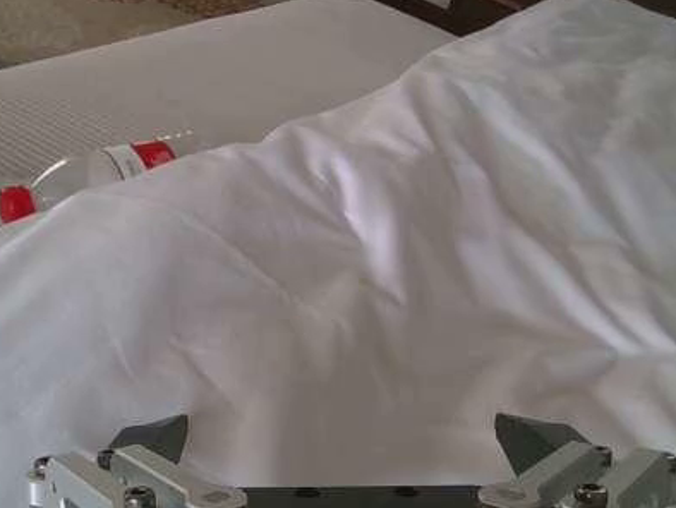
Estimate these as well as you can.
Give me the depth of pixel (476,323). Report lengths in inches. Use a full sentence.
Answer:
The distance from the camera to pixel (476,323) is 13.9 inches.
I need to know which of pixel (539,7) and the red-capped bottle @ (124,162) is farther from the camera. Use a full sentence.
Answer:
Of pixel (539,7) and the red-capped bottle @ (124,162), the one sitting further away is pixel (539,7).
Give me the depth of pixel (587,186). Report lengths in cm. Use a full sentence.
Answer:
The distance from the camera to pixel (587,186) is 53.1 centimetres.
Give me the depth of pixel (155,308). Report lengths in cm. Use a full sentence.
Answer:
The depth of pixel (155,308) is 24.8 centimetres.
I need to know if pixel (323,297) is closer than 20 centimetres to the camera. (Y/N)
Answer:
N.
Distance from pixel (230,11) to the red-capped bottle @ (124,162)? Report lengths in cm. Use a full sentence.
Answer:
The distance separating the red-capped bottle @ (124,162) and pixel (230,11) is roughly 225.1 centimetres.
